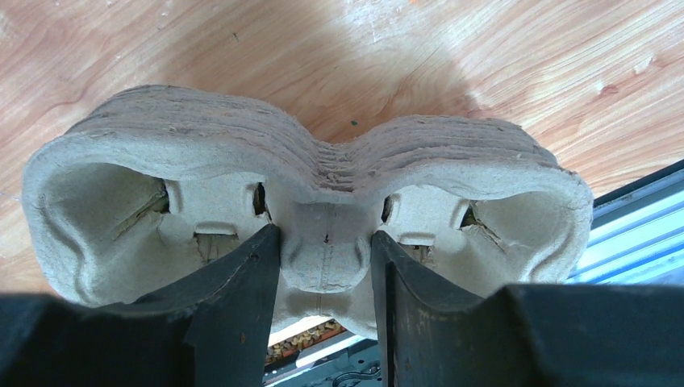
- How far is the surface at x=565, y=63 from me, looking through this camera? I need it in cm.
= 20.4
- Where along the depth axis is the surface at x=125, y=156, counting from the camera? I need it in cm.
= 10.8
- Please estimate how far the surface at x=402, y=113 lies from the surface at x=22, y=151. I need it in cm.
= 23.2
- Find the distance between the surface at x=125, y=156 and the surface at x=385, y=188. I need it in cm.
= 8.6
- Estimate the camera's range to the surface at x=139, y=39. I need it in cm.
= 17.9
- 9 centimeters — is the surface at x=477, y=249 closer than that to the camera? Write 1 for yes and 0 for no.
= 0
